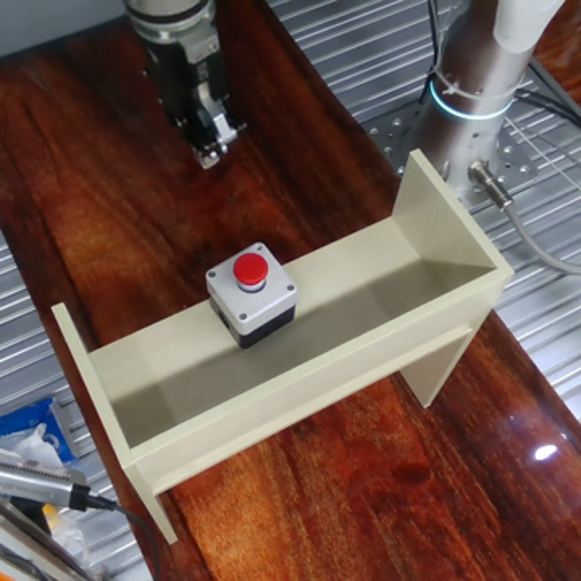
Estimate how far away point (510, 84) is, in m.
1.03
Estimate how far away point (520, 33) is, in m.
0.93
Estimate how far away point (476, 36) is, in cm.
96.1
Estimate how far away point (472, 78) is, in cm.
101.4
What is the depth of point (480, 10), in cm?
92.8
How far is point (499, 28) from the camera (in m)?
0.92
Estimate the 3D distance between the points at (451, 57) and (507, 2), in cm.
14.4
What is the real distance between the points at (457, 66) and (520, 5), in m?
0.14
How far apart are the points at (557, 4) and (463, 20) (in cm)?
11.5
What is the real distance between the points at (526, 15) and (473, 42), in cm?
8.5
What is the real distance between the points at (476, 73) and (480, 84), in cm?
2.0
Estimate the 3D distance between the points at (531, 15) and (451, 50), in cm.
12.9
